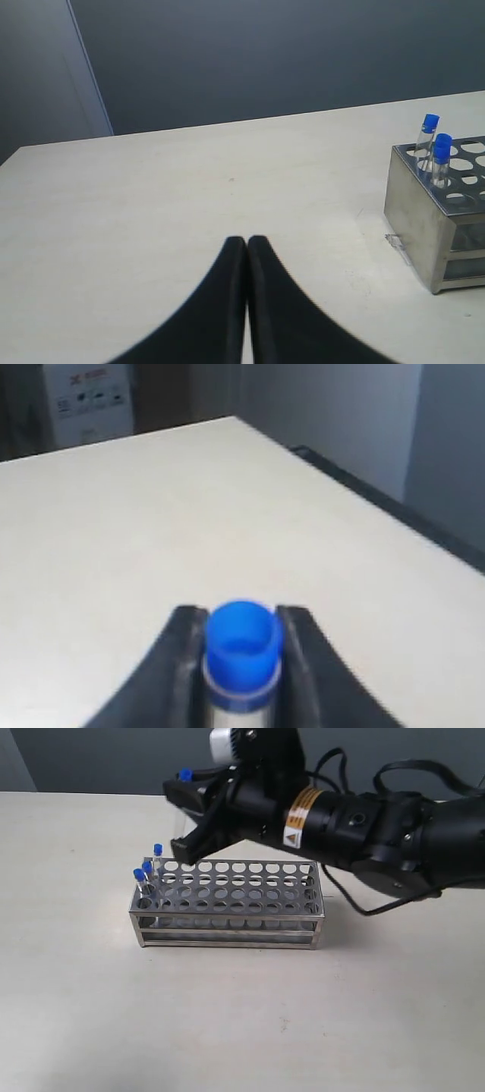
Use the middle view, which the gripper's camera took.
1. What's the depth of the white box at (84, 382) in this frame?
157.7 cm
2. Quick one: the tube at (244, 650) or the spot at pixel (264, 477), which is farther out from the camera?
the spot at pixel (264, 477)
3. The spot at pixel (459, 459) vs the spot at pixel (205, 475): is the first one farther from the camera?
yep
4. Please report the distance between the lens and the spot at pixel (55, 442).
162.8 cm
